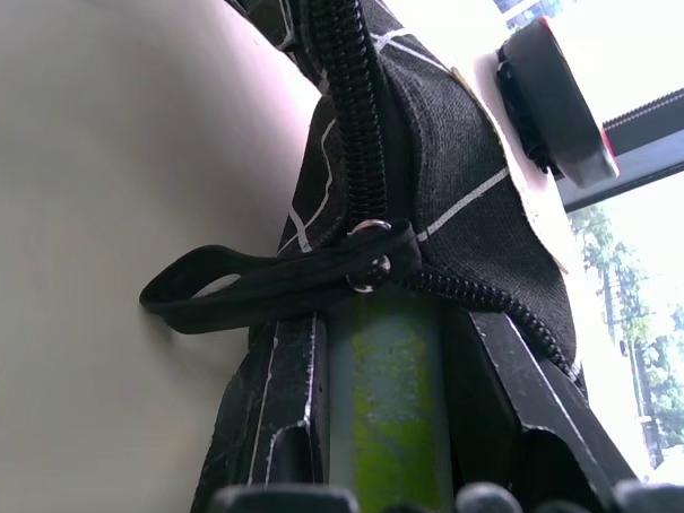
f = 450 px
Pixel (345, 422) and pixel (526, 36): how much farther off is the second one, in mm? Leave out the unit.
371
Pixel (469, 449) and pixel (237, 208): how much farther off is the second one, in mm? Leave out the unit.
59
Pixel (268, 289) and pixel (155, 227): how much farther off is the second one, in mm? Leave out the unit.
32
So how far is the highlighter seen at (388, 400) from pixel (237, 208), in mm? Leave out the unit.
75
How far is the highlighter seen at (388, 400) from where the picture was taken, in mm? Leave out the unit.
76
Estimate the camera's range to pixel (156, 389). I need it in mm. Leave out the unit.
93
